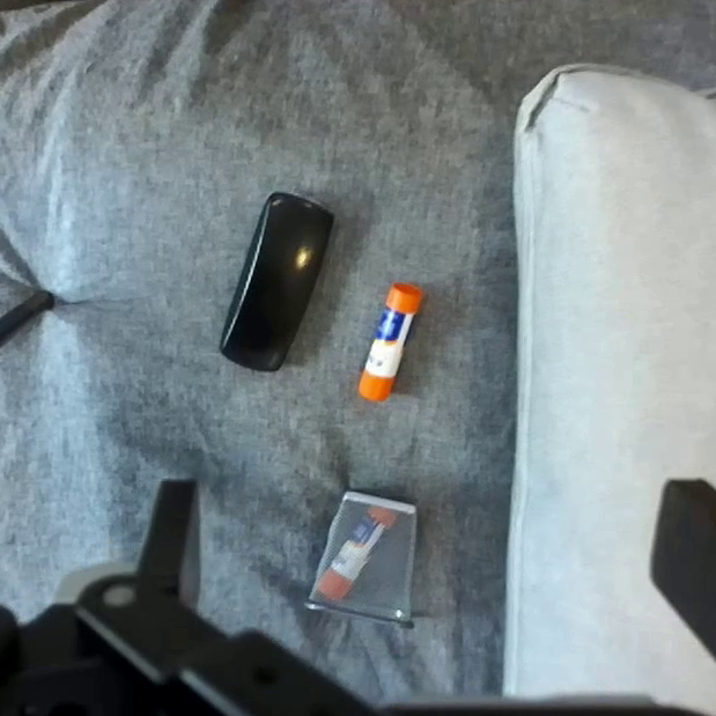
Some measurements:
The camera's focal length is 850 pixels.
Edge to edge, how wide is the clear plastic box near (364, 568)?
Looks like 80 millimeters.
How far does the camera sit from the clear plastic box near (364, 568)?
Roughly 783 millimeters.
